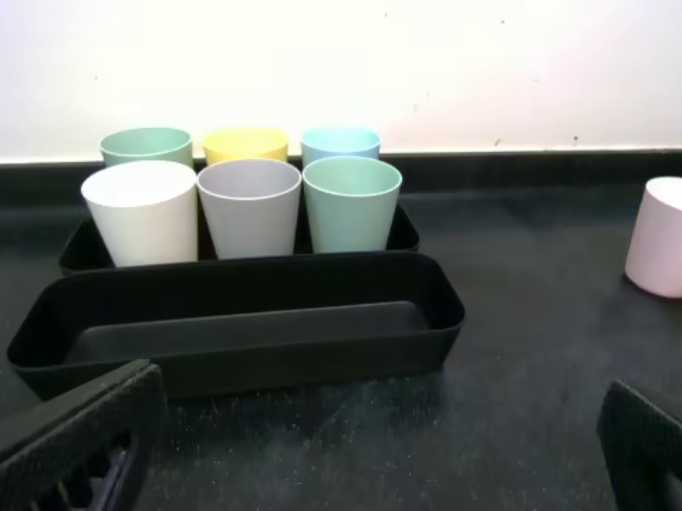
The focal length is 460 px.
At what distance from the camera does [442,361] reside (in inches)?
11.69

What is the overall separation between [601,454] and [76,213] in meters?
0.50

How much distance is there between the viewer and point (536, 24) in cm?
47.1

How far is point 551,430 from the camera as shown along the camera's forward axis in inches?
10.46

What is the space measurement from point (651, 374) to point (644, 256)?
0.421ft

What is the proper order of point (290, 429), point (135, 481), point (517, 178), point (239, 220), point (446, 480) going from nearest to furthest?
1. point (135, 481)
2. point (446, 480)
3. point (290, 429)
4. point (239, 220)
5. point (517, 178)

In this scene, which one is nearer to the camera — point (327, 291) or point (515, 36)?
point (327, 291)

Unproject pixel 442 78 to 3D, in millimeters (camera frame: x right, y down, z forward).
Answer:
(108, -186, 480)

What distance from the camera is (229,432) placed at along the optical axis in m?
0.26

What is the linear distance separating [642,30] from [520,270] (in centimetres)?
32.3

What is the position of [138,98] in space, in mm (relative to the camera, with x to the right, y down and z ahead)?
(-191, -148, 441)

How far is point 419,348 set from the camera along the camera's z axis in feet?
0.92

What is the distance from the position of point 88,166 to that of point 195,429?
326 mm

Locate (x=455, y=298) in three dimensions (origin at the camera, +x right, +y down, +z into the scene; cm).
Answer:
(7.7, 2.9, 30.5)

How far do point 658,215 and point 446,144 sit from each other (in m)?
0.23

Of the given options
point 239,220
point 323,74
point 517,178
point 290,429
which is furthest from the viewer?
point 517,178

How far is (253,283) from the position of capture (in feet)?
1.07

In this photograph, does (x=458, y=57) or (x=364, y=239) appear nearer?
(x=364, y=239)

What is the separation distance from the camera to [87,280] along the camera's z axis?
30.4 cm

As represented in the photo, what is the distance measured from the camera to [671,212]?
35.3cm

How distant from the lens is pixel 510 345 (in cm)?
32.9

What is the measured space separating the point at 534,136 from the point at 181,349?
451 millimetres

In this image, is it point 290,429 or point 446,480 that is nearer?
point 446,480
